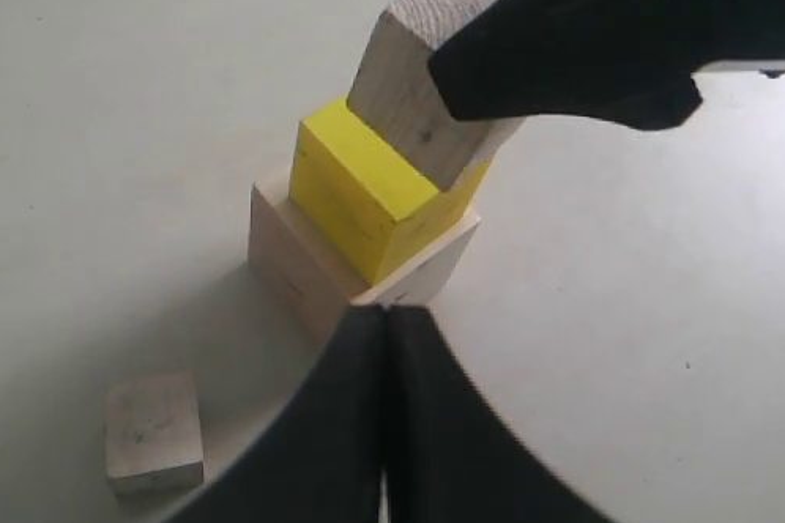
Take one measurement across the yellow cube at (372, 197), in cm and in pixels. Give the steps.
Physical span ≈ 7.5 cm
Edges: (293, 164), (447, 230)
Span in pixels = √((447 − 293)² + (230 − 164)²) = 168 px
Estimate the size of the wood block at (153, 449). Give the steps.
Physical span ≈ 4.7 cm
Edges: (144, 379), (158, 488)
Span in pixels = √((158 − 144)² + (488 − 379)²) = 110 px
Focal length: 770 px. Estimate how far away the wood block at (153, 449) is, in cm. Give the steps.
Distance from the camera = focal length × physical span ÷ span in pixels = 770 × 4.7 ÷ 110 = 32.9 cm
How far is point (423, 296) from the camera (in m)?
0.413
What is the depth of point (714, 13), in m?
0.168
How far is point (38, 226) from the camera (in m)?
0.422
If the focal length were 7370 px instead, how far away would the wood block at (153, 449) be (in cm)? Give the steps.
Distance from the camera = focal length × physical span ÷ span in pixels = 7370 × 4.7 ÷ 110 = 314.9 cm
